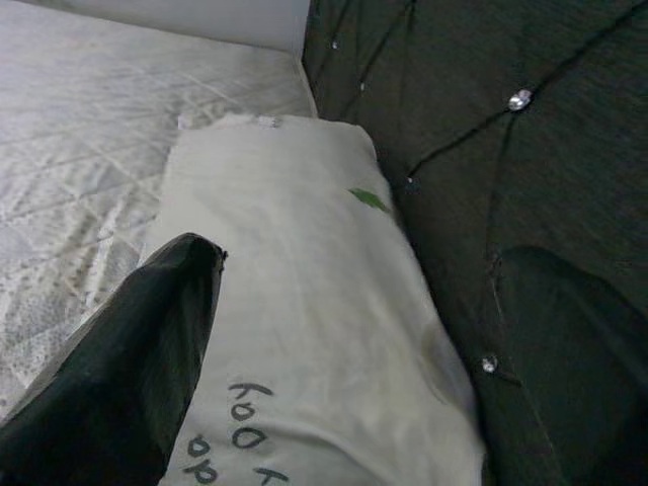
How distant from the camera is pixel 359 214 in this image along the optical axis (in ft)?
1.518

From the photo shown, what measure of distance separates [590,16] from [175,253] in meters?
0.326

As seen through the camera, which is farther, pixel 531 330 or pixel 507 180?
pixel 507 180

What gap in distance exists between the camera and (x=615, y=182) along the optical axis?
25.2 cm

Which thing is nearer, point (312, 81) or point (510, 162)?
point (510, 162)

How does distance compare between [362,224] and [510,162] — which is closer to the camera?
[510,162]

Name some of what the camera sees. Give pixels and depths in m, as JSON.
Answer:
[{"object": "pillow", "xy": [305, 305], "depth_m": 0.359}]

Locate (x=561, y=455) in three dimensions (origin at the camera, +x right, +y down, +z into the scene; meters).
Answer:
(0.044, 0.040, 0.076)

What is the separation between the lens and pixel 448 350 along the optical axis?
1.202ft

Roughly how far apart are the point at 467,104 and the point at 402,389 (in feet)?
0.913

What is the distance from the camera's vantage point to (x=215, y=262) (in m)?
0.096

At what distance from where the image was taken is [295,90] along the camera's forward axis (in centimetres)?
113.2

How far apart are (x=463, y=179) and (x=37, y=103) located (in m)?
0.837

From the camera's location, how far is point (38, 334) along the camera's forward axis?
46.2 cm

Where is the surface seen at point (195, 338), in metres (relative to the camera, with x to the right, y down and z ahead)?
(-0.026, 0.020, 0.083)

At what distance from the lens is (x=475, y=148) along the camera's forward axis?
0.391 metres

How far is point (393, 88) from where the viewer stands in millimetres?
592

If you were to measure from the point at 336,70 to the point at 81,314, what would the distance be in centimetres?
68.7
